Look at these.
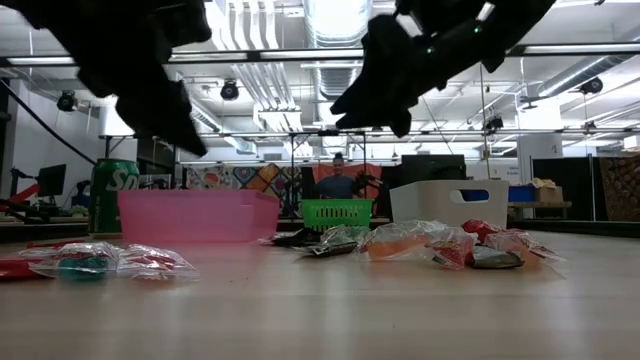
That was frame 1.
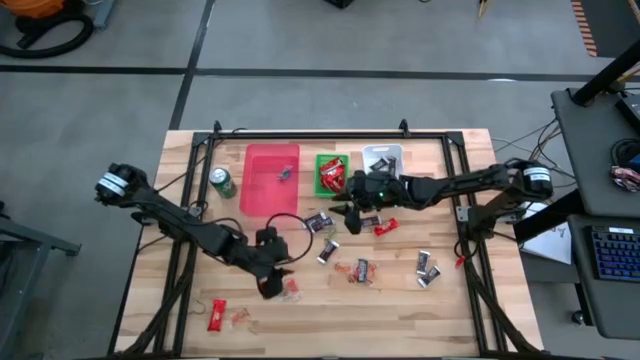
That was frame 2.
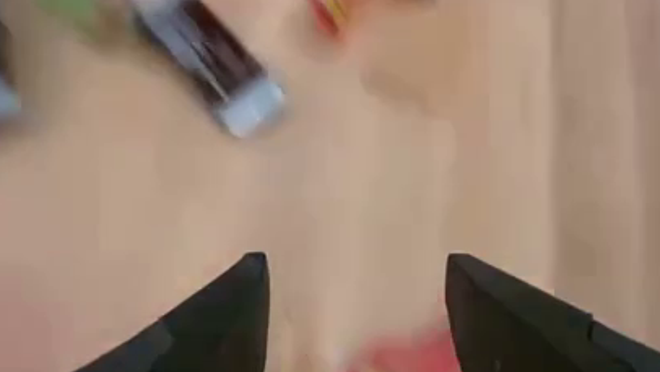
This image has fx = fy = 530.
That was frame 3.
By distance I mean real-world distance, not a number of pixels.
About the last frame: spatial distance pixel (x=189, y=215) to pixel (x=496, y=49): 16.5 cm
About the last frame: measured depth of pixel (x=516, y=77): 25.2 cm
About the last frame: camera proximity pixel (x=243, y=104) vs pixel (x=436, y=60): Pixel (x=243, y=104)
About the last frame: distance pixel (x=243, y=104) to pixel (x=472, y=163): 10.0 cm
